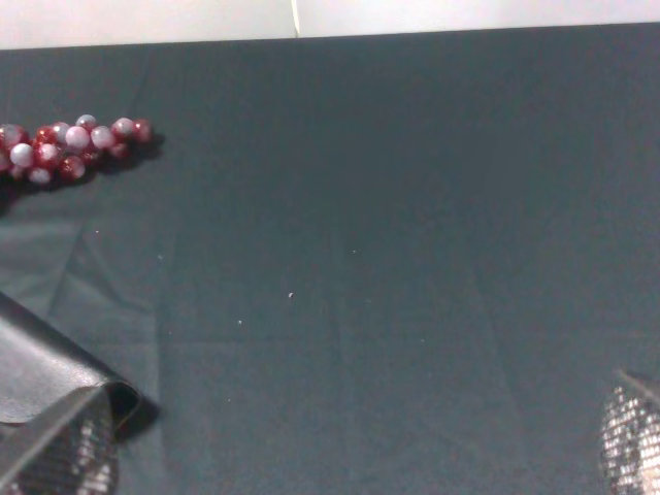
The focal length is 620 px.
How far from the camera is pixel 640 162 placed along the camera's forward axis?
0.501m

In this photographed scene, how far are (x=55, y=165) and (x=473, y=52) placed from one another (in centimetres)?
40.4

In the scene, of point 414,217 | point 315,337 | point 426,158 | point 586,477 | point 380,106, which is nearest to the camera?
point 586,477

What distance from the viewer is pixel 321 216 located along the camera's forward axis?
0.490 metres

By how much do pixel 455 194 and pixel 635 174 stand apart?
141mm

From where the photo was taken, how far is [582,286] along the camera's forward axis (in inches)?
16.86

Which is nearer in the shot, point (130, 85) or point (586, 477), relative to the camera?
point (586, 477)

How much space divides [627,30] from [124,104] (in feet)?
1.642

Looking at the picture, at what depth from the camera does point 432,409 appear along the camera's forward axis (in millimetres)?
378

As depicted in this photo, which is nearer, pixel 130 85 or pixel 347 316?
pixel 347 316

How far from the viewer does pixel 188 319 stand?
17.11 inches

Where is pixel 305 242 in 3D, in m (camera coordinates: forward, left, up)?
(0.472, 0.017, 0.007)

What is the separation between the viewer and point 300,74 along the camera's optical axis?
0.617 m

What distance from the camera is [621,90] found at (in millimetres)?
562

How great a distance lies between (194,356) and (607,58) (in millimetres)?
471

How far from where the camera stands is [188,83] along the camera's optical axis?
0.621m

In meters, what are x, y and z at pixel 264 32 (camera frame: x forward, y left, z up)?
(0.661, 0.067, 0.232)

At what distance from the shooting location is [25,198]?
20.74 inches

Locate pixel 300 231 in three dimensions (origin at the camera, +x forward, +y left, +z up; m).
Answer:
(0.481, 0.021, 0.016)

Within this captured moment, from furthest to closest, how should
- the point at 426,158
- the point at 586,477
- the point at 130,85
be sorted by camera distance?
the point at 130,85, the point at 426,158, the point at 586,477

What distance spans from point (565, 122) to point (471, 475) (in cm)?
32.8

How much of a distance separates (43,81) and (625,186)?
55.5cm

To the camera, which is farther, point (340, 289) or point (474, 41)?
point (474, 41)
